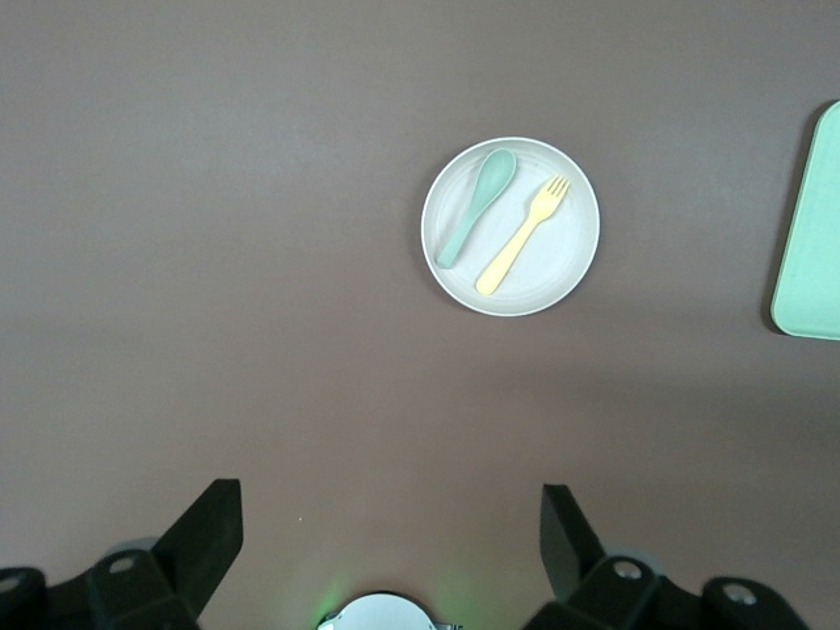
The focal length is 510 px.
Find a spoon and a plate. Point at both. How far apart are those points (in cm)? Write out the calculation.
Spoon: at (494, 177), depth ≈ 56.9 cm
Plate: at (555, 259), depth ≈ 59.5 cm
Offset in the image plane ≈ 11.6 cm
Depth offset = 59.5 - 56.9 = 2.6 cm
Distance = sqrt(offset in the image plane^2 + depth offset^2) = sqrt(11.6^2 + 2.6^2) = 11.9 cm
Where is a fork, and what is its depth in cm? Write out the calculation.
Pixel: (555, 189)
Edges: (483, 293), (563, 177)
Span in the image = sqrt((563 - 483)^2 + (293 - 177)^2) = 141 px
Physical span ≈ 15.8 cm
Depth = focal length * physical span / span in the image = 510 * 15.8 / 141 = 57.1 cm
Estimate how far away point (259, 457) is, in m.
0.662
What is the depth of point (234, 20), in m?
0.560
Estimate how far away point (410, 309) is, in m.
0.618
